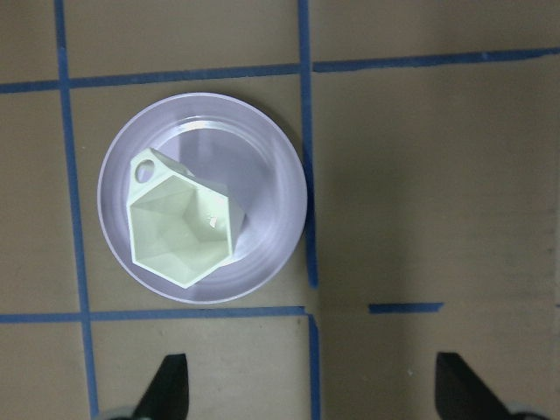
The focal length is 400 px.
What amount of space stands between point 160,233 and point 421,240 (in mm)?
247

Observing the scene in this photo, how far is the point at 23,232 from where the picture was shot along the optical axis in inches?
16.63

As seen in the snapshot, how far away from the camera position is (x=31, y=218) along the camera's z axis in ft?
1.38

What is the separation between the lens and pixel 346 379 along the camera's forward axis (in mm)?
419

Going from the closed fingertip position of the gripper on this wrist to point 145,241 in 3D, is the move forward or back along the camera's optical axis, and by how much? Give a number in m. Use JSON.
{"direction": "forward", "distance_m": 0.163}

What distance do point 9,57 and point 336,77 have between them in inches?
12.82

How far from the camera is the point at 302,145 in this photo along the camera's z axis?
394 millimetres

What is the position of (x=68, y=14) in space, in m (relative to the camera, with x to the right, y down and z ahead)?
(-0.210, -0.191, 0.393)

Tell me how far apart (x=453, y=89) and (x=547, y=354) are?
11.03 inches

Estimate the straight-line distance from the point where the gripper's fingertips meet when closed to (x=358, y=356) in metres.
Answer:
0.28

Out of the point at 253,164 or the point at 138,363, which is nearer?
the point at 253,164

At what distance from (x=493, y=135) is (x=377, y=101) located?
0.376 ft

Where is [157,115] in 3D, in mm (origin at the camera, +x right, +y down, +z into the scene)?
(-118, -88, 379)

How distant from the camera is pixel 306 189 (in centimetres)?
37.3

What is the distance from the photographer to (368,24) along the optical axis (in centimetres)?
37.9

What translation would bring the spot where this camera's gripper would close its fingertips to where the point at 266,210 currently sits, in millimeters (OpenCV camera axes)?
(-29, -57, 236)

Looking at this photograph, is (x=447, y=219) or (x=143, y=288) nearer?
(x=447, y=219)

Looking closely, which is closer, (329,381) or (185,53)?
(185,53)

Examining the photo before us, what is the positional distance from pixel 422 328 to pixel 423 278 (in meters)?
0.05

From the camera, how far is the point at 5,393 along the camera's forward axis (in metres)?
0.44

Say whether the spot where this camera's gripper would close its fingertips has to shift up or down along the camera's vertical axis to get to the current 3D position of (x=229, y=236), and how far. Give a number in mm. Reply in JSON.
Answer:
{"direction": "up", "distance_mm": 38}

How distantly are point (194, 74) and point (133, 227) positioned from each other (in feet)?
0.56

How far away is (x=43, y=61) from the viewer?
1.311 ft

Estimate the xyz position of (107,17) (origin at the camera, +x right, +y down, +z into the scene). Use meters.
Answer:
(-0.171, -0.187, 0.392)

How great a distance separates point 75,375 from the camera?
0.44 metres
